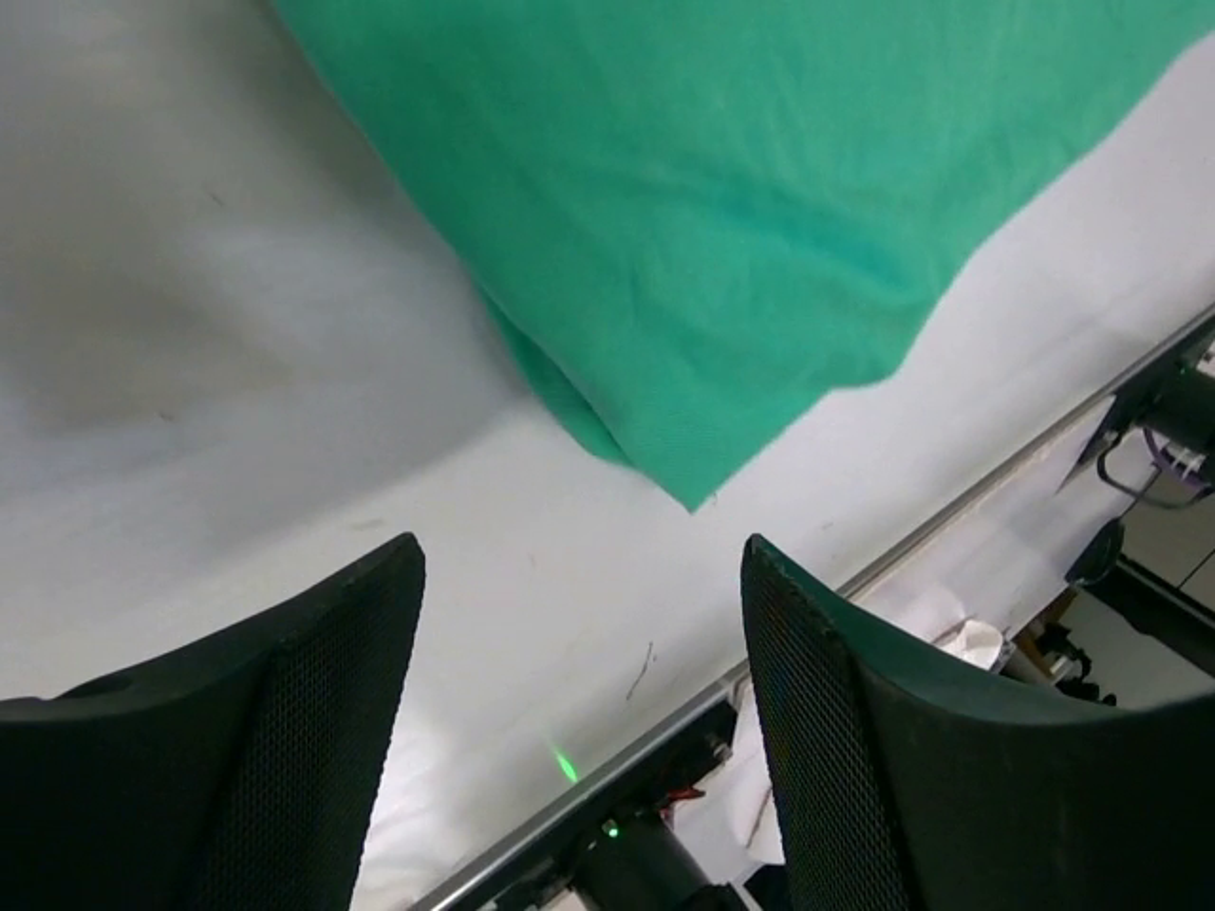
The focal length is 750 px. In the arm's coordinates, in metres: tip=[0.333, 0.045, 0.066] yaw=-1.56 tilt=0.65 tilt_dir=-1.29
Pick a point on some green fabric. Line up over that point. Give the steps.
Green fabric: pixel (714, 207)
Spot straight below the gripper: (446, 403)
Error right in the picture ~ 0.060 m
Error up in the picture ~ 0.044 m
Picture right, in the arm's axes = (cos(yaw), sin(yaw)) = (cos(-1.56), sin(-1.56)) = (0.011, -1.000)
Picture up, in the arm's axes = (-sin(yaw), cos(yaw)) = (1.000, 0.011)
Move = error right * picture right + error up * picture up = 0.060 * (0.011, -1.000) + 0.044 * (1.000, 0.011) = (0.045, -0.060) m
Goal = tip + move = (0.333, 0.045) + (0.045, -0.060) = (0.378, -0.015) m
Distance to move = sqrt(0.045**2 + (-0.060)**2) = 0.075 m
Lined up before the move (within 0.02 m)? 0.075 >= 0.02, so no
